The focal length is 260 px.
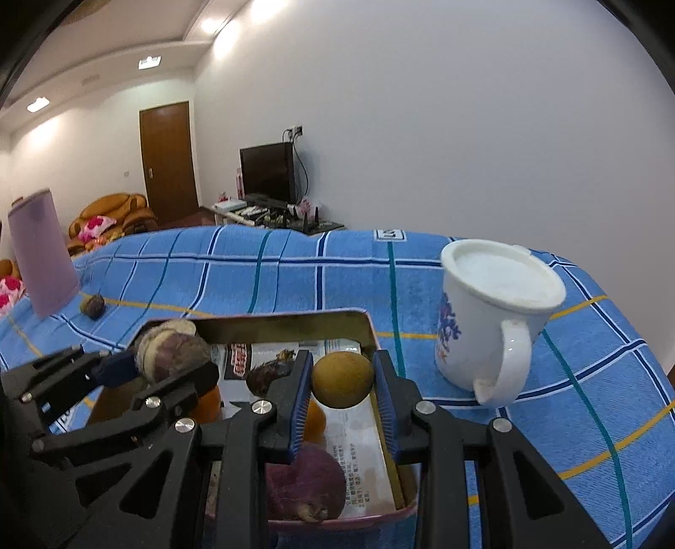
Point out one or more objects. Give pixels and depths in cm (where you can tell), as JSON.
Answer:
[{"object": "small round brown fruit", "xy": [343, 380], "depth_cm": 10.2}, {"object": "lilac cup", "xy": [40, 251]}, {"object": "purple fruit", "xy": [304, 482], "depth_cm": 8.7}]

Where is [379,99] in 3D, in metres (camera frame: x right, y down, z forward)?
(0.201, -0.984, 1.051)

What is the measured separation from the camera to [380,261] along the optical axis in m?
0.275

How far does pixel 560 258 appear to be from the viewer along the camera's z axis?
25.7 cm

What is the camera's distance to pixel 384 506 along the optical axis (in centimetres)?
10.7

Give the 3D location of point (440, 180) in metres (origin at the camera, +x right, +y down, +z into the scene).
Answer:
(0.451, -0.501, 1.033)

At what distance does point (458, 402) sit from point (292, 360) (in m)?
0.129

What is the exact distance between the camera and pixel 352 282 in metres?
0.272

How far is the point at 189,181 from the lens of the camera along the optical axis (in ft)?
11.705

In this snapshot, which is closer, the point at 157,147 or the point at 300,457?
the point at 300,457

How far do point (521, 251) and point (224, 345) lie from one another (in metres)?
0.272

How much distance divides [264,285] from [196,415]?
0.175 m

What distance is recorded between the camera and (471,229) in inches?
40.01

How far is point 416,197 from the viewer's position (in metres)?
1.162

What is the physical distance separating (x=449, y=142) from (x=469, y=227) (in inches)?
15.29

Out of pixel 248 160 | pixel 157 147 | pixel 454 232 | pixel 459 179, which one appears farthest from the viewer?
pixel 157 147

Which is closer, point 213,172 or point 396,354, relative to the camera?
point 396,354

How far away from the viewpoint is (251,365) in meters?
0.204
